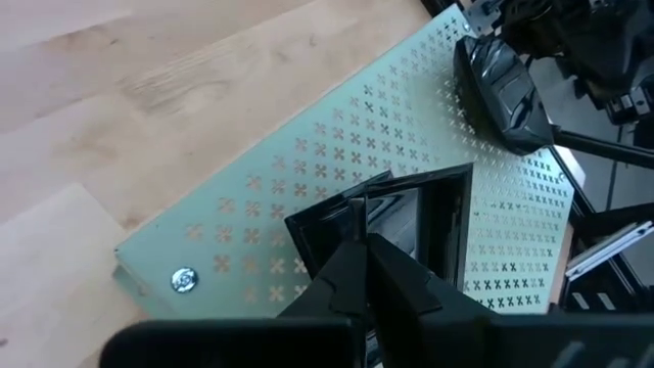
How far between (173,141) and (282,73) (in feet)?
0.452

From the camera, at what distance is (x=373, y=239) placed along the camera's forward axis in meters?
0.101

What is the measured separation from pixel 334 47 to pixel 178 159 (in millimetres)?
237

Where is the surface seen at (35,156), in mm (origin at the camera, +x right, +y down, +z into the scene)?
(-193, -20, 214)

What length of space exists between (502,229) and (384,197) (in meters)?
0.166

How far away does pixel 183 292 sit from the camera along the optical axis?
11.8cm

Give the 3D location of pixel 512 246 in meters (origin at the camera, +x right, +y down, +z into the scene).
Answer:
(0.134, 0.044, 0.241)

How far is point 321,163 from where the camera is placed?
16.5 cm

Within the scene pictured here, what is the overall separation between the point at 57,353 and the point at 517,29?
0.610 meters

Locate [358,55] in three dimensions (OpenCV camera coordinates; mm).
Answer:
(36, -168, 420)

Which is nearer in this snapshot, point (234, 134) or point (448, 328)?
point (448, 328)

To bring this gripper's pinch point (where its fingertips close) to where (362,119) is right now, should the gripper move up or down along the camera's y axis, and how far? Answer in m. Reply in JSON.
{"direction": "up", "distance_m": 0.058}

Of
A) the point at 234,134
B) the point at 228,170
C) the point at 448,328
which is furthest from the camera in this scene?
the point at 234,134

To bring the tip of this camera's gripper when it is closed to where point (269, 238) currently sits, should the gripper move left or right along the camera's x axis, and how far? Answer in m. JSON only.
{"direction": "left", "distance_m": 0.036}

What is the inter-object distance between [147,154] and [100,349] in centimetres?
13.5

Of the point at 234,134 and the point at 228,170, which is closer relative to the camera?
the point at 228,170

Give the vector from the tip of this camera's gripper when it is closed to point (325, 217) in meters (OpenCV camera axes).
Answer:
(-0.012, -0.007, 0.021)

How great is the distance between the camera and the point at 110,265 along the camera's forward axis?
221 millimetres

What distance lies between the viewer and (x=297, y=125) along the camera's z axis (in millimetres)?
163

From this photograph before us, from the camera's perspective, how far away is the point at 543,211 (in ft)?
0.928

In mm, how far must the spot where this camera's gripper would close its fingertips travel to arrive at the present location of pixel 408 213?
23

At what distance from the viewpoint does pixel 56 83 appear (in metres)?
0.231

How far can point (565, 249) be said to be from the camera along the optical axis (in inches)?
23.36

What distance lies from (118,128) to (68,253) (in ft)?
0.308

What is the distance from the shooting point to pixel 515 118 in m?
0.242

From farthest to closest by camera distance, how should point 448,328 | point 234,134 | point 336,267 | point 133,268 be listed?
1. point 234,134
2. point 133,268
3. point 336,267
4. point 448,328
